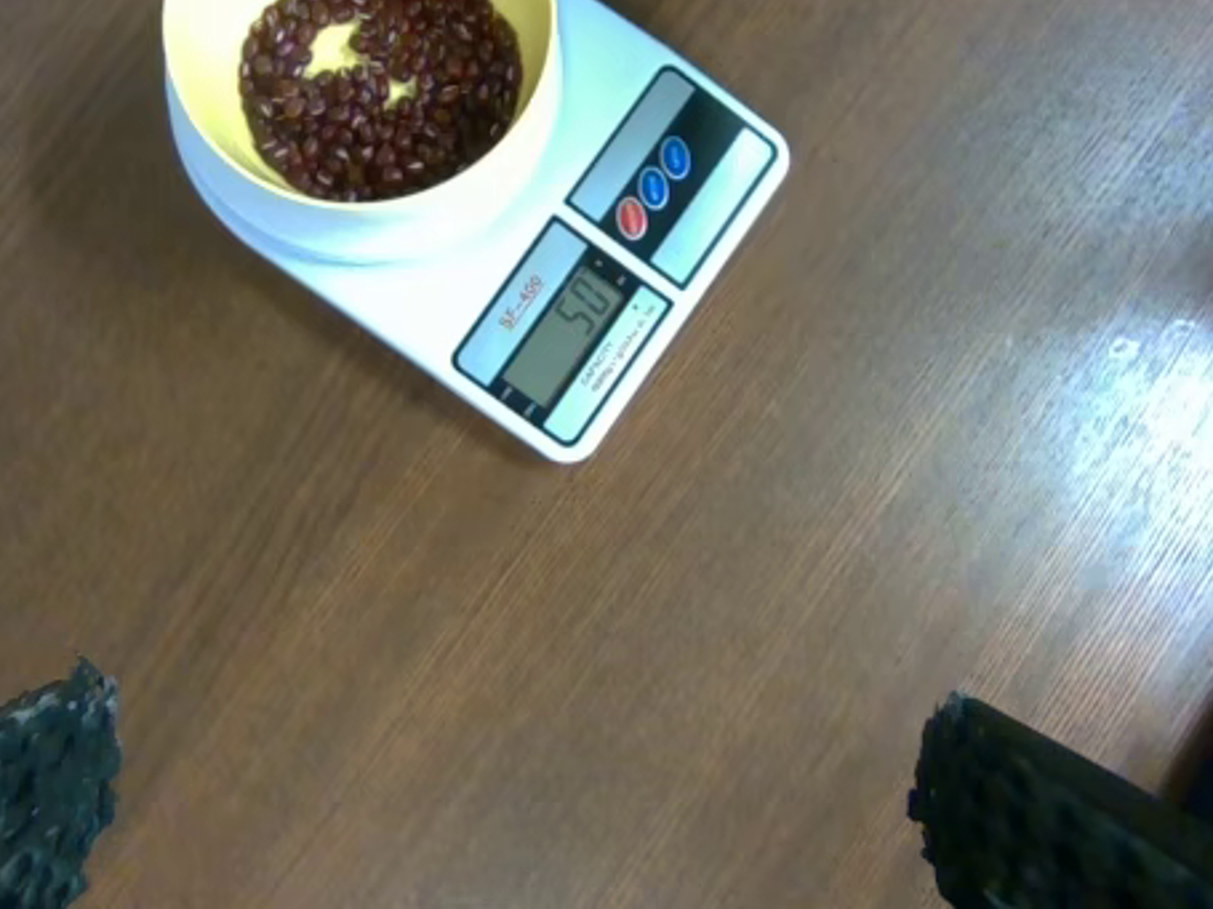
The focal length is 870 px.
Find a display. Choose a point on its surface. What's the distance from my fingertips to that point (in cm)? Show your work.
Where the fingertips would meet: at (523, 737), depth ~ 9.5 cm
Display: at (569, 331), depth ~ 31.9 cm
Forward = object depth - fingertip depth = 31.9 - 9.5 = 22.4 cm
Right of the fingertips ~ 1.5 cm
Down from the fingertips ~ -7.0 cm
Distance = sqrt(forward**2 + right**2 + down**2) = sqrt(22.4**2 + 1.5**2 + (-7.0)**2) = 23.5 cm
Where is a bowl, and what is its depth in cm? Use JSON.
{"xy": [385, 238], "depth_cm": 29.5}
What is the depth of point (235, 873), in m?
0.317
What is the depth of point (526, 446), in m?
0.334
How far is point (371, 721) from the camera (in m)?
0.323
